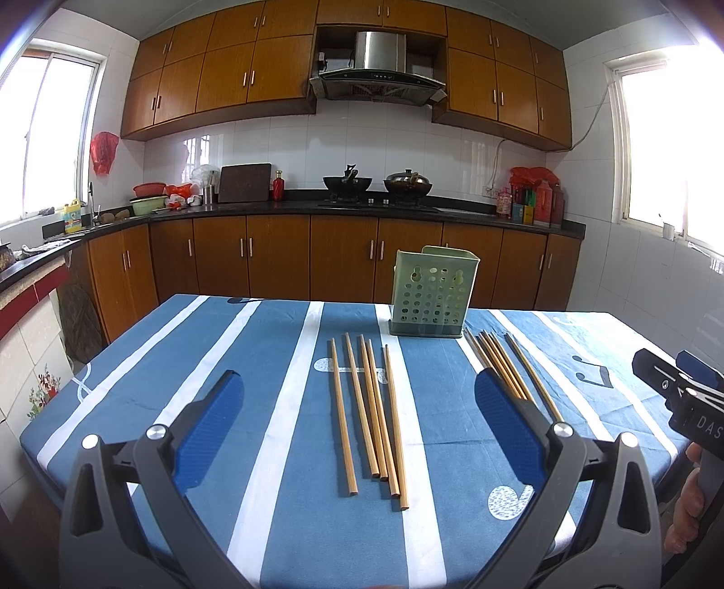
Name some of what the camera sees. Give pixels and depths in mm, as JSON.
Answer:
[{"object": "green perforated utensil holder", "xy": [432, 292], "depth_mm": 435}]

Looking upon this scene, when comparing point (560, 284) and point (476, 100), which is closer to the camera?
point (476, 100)

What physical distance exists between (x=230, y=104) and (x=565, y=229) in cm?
260.9

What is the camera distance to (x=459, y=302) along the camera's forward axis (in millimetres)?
441

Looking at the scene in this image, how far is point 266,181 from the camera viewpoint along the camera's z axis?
1854 millimetres

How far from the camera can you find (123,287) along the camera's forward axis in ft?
3.972

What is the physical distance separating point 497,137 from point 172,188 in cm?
267.8

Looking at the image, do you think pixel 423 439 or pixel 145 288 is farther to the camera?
pixel 145 288

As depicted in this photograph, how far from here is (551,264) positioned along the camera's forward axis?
1614 millimetres

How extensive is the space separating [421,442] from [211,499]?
20.9 cm

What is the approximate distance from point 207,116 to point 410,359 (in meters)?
2.107

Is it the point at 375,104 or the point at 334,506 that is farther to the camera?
the point at 375,104

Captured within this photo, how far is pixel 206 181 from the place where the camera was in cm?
179.6

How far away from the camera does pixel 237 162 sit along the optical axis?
1.845 metres

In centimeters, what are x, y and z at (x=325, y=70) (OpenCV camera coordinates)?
(-27.5, -171.9, 159.2)

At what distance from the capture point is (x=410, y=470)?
0.710 ft

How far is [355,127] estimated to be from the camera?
1.801m

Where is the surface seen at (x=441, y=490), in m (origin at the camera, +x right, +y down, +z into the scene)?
(0.071, 0.171, 0.195)
